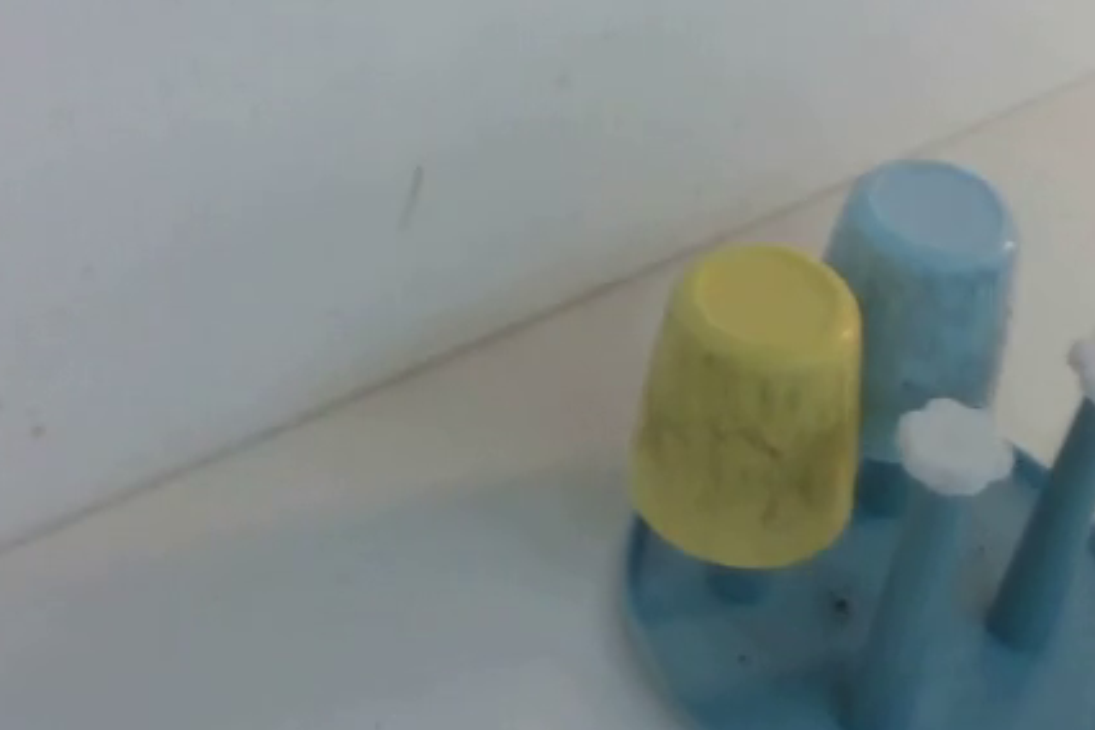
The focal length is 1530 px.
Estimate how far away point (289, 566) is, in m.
0.56
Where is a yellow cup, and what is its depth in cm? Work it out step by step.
Position in the image: (744, 448)
Opposite edges: (734, 564), (763, 249)
Size in pixels = √((763 − 734)² + (564 − 249)²) = 316 px
True size ≈ 10.1 cm
Depth = focal length × true size ÷ size in pixels = 1530 × 10.1 ÷ 316 = 48.9 cm
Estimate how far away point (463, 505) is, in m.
0.59
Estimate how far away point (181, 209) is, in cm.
51.8
